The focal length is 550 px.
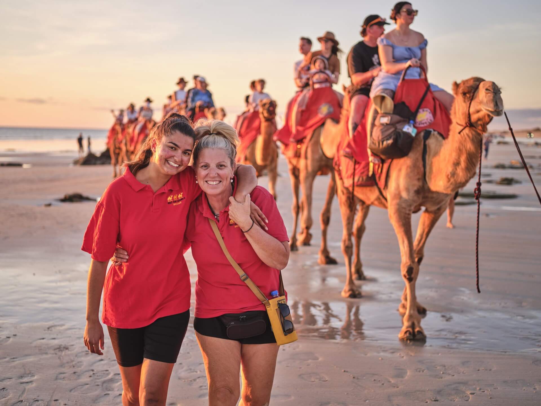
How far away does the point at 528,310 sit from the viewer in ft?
20.8

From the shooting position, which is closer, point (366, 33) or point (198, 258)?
point (198, 258)

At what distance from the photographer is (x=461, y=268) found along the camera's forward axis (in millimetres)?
8320

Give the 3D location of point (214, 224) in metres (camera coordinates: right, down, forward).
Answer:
(-0.34, 0.12, 3.25)

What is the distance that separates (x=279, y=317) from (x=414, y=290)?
3058 millimetres

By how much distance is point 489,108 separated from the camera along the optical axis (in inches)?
202

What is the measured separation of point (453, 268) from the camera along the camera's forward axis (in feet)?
27.3

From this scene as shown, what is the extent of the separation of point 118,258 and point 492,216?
11.3 metres

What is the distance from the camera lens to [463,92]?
18.1ft

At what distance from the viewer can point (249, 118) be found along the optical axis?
42.2 feet

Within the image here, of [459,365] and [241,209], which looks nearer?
[241,209]

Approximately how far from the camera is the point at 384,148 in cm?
605

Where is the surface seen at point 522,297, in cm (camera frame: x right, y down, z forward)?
(314, 118, 683)

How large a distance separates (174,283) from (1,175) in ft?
81.1

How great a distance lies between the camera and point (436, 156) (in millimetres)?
5895

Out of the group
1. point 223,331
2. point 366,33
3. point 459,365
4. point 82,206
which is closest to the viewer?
point 223,331

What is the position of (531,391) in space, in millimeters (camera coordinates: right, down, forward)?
(2046, 1474, 4293)

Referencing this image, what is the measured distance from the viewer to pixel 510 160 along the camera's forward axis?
3881cm

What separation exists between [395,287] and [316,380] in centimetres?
331

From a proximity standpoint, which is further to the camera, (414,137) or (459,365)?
(414,137)

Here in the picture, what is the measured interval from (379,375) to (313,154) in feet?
19.5

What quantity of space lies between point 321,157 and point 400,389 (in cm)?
617

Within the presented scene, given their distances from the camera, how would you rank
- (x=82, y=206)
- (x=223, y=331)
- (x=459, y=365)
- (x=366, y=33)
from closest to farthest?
(x=223, y=331)
(x=459, y=365)
(x=366, y=33)
(x=82, y=206)
